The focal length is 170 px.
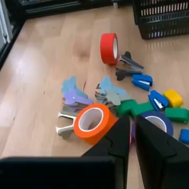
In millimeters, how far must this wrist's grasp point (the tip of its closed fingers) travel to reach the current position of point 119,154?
51

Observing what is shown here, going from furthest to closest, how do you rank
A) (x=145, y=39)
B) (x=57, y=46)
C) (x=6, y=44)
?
1. (x=6, y=44)
2. (x=57, y=46)
3. (x=145, y=39)

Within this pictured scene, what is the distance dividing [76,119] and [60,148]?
0.06 meters

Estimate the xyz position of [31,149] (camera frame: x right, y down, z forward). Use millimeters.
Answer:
(-105, 94, 307)

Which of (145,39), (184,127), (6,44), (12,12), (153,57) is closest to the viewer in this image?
(184,127)

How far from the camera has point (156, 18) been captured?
41.1cm

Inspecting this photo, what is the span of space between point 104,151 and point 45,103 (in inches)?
12.25

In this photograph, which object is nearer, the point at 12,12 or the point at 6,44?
the point at 6,44

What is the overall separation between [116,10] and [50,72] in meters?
0.26

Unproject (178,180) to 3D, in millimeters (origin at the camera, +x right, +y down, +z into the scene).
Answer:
(25, 25, 47)

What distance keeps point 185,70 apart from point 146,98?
0.10 meters

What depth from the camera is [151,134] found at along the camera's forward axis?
0.07m

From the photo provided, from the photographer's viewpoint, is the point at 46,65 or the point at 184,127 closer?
the point at 184,127

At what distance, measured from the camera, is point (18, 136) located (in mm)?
329

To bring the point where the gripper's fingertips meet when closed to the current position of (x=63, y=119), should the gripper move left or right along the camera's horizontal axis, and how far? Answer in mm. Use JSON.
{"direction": "left", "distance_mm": 80}

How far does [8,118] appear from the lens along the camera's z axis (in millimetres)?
361

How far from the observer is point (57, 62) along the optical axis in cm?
41.8

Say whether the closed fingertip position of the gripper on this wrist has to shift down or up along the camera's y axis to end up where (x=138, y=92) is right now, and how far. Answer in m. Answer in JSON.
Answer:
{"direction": "up", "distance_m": 0.022}

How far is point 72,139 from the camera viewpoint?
0.30 m

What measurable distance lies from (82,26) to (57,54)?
0.11 meters

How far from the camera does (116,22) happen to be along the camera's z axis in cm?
44.6

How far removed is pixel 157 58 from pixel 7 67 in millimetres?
365

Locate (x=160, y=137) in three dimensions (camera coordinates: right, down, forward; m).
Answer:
(0.028, 0.019, 0.070)

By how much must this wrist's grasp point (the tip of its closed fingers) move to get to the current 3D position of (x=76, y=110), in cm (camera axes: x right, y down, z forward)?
(-5.7, 1.0, 21.8)

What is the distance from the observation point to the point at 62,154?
0.29 m

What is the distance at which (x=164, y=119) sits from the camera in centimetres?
24.5

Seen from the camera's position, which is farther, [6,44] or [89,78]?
[6,44]
